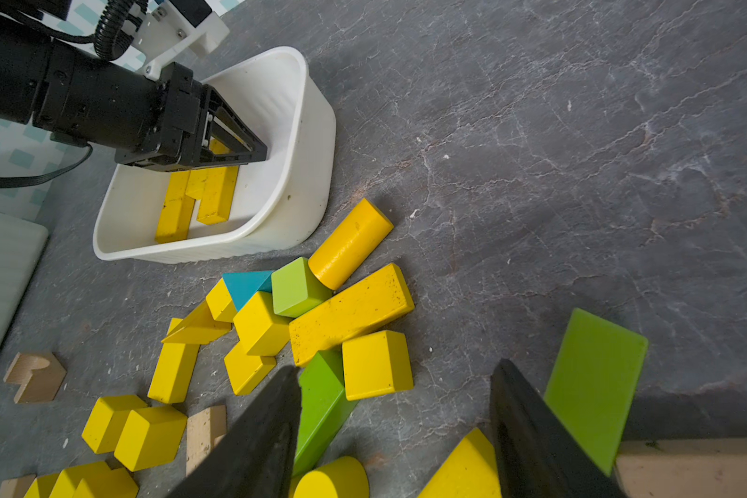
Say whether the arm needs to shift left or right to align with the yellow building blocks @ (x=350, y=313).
Left
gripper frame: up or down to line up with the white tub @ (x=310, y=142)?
Up
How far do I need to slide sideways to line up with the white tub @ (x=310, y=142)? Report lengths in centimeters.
6.4 cm to the left
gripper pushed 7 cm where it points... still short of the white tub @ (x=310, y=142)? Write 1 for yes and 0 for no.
1
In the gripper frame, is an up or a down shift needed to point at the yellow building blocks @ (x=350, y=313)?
Down
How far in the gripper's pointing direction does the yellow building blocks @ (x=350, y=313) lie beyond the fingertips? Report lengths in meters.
0.098 m
